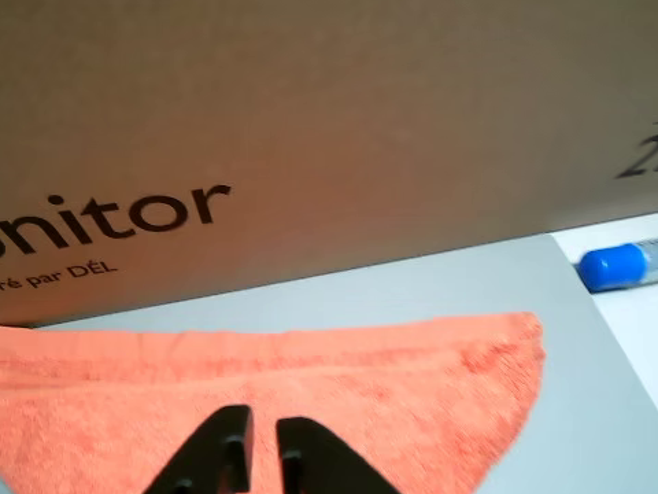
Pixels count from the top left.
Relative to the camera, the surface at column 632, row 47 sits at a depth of 21.8 cm.
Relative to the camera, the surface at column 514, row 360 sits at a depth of 23.9 cm.
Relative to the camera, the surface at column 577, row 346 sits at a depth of 28.4 cm.
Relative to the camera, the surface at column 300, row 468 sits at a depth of 9.7 cm.
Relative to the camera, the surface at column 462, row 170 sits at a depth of 25.8 cm.
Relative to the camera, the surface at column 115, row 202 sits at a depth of 21.4 cm.
